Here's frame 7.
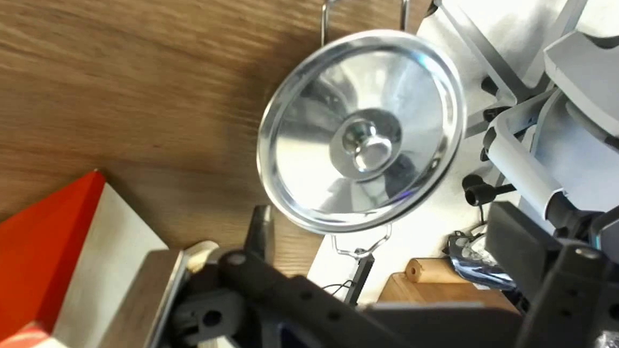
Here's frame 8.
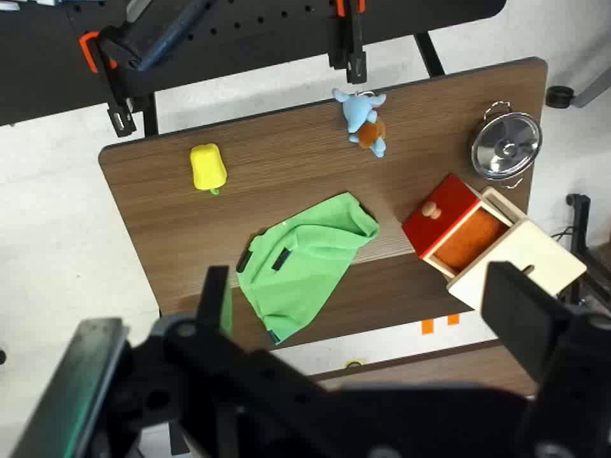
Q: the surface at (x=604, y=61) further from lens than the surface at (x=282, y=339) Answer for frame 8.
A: yep
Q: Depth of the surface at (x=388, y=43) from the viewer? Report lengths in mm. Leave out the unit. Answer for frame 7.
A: 162
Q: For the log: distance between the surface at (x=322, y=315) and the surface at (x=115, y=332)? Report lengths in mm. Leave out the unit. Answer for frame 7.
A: 44
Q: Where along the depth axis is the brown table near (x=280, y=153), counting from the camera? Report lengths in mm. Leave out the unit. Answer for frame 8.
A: 673
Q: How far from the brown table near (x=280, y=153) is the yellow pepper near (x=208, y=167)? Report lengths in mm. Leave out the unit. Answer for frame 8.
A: 107
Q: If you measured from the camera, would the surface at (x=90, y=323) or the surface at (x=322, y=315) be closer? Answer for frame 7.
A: surface at (x=322, y=315)
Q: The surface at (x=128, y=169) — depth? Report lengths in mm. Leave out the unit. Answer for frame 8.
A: 657
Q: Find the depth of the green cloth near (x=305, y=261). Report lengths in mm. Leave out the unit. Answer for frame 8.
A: 778
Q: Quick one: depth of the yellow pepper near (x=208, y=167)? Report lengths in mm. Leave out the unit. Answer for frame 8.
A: 638
